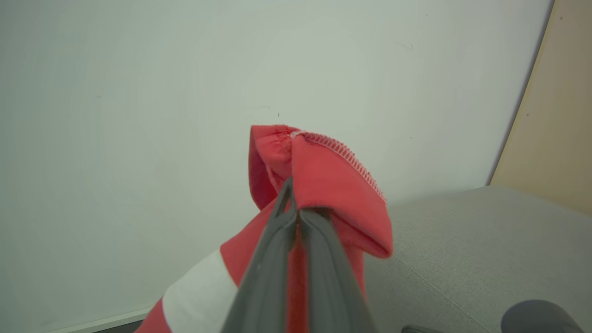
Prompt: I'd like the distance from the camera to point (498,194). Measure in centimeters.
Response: About 88.4 centimetres

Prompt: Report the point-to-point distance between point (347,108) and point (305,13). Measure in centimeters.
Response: About 27.4 centimetres

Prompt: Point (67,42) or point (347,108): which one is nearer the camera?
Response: Point (67,42)

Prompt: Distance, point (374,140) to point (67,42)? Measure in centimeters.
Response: About 79.1 centimetres

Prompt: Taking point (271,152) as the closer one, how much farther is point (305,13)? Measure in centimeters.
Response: About 36.9 centimetres

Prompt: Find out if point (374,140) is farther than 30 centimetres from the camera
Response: Yes

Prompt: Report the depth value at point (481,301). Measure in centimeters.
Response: About 41.0 centimetres

